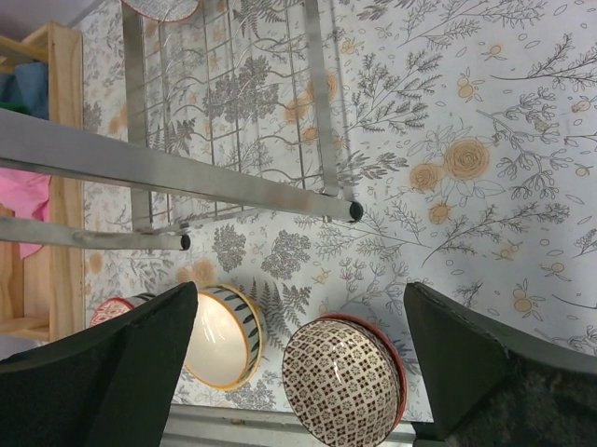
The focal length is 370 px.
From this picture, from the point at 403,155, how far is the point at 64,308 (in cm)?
61.1

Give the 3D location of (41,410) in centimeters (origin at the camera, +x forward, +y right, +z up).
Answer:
(6.2, -4.5, -3.2)

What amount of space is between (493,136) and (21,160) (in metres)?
0.348

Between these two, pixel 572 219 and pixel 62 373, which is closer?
pixel 62 373

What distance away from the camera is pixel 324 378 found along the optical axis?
0.333m

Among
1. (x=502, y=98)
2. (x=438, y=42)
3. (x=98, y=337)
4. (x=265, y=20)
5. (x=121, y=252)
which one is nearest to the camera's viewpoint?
(x=98, y=337)

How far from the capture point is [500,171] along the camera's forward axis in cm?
32.8

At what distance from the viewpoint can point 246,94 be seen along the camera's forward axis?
0.480 metres

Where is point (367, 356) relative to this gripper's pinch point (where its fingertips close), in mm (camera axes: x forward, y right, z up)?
(160, 56, -91)

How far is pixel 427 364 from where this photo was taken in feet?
0.399

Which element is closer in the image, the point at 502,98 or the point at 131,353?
the point at 131,353

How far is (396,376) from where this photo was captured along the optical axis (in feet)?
0.984

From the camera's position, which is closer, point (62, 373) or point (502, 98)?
point (62, 373)

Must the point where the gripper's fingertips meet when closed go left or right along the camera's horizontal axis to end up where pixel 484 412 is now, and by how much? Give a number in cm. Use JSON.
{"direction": "right", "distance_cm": 4.3}

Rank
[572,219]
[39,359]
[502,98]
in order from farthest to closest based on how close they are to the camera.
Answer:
[502,98], [572,219], [39,359]

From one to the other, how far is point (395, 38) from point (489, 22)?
0.088 m

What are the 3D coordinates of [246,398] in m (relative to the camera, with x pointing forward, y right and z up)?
(0.465, -0.071, -0.218)

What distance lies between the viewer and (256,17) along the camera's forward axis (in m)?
0.477

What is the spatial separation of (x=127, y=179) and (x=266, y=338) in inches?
11.61

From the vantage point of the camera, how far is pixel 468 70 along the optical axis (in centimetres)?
34.4

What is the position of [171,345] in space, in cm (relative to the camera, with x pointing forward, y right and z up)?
(12.0, -4.3, -3.9)

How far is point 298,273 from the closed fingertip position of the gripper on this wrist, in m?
0.284

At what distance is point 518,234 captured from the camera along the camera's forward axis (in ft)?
1.049

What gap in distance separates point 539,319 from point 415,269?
112mm

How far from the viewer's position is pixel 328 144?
1.302 feet

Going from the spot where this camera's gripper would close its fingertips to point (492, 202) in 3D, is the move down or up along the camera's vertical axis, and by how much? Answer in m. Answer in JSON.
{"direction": "up", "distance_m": 0.042}

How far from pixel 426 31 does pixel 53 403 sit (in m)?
0.415
